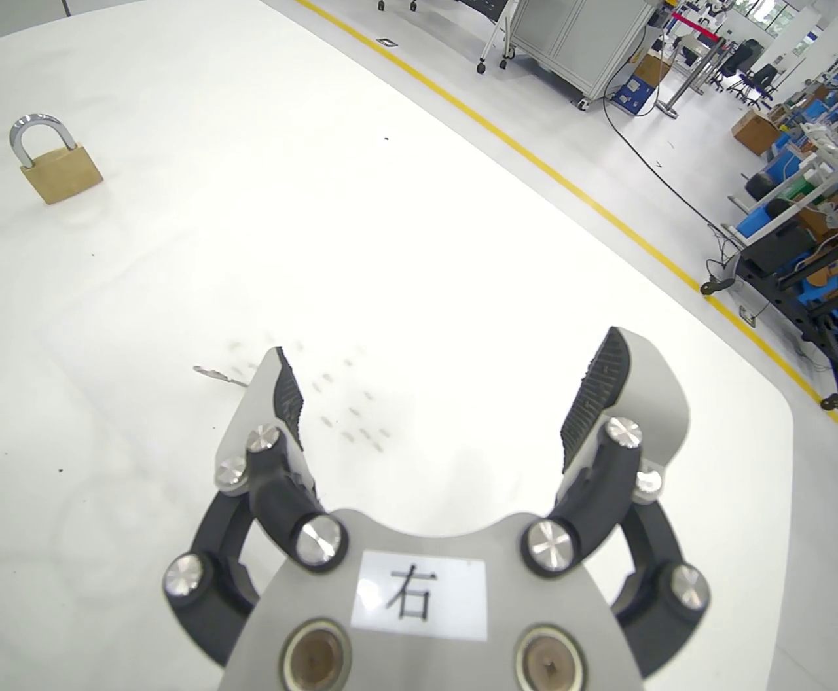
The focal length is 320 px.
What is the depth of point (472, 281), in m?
0.284
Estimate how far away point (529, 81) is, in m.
2.472
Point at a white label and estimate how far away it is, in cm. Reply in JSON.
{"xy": [402, 593], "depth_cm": 5.1}
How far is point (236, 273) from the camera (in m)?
0.231
